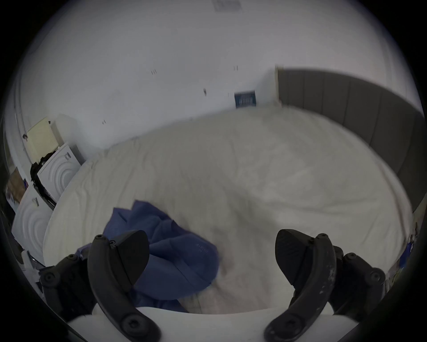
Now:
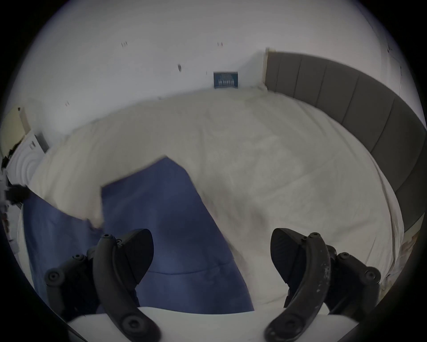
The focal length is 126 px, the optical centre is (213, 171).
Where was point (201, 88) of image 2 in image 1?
[224, 108]
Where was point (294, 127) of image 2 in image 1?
[301, 136]
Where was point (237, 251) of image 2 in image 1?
[261, 213]
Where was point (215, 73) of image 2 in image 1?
[235, 94]
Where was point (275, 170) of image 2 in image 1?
[284, 167]
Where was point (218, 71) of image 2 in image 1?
[238, 91]
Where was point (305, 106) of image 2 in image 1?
[312, 115]
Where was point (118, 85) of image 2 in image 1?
[152, 108]
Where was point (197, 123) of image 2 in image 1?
[228, 139]
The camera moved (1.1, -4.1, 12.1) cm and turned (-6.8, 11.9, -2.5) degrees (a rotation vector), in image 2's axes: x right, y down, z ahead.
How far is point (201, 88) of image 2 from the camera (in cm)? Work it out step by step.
In image 1: (224, 108)
Lens distortion: too large to triangulate
Depth by eye ≈ 74.7 cm
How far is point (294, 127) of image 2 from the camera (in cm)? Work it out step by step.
In image 1: (301, 136)
Lens distortion: too large to triangulate
Depth by eye ≈ 31.3 cm
